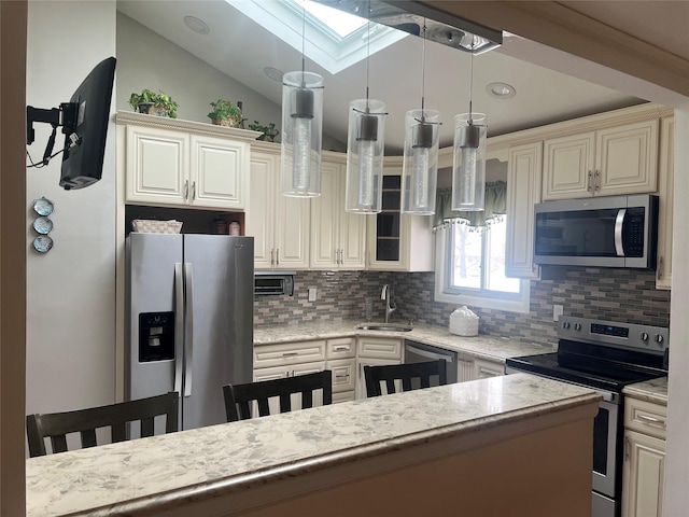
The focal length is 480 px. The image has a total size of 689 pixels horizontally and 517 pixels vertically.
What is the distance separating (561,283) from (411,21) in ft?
9.20

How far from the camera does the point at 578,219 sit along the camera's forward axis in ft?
9.62

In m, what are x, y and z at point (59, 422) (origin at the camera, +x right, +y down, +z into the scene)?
(-0.74, 0.43, 1.26)

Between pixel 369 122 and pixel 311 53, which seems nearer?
pixel 369 122

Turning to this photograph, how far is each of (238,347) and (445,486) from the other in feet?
6.88

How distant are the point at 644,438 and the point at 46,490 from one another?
257 centimetres

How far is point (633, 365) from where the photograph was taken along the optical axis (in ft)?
9.38

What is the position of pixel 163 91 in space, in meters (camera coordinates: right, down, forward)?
(-1.40, -1.29, 3.72)

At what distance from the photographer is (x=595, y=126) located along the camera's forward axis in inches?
115

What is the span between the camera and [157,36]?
369 cm

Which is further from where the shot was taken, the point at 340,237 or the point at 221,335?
the point at 340,237

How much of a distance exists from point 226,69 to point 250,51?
1.40 ft

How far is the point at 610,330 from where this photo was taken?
9.87 ft

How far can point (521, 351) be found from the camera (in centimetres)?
334

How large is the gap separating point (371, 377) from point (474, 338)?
2132 mm

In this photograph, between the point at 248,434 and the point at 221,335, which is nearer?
the point at 248,434

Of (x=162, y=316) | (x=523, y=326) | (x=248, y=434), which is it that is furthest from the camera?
(x=523, y=326)

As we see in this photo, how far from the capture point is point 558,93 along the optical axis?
118 inches

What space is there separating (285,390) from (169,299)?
5.11 feet

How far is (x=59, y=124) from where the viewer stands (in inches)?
61.5

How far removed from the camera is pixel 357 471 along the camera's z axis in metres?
1.20

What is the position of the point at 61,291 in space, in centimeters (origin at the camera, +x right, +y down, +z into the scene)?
(-173, 20, 295)

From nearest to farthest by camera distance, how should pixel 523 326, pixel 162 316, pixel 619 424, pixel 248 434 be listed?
pixel 248 434, pixel 619 424, pixel 162 316, pixel 523 326
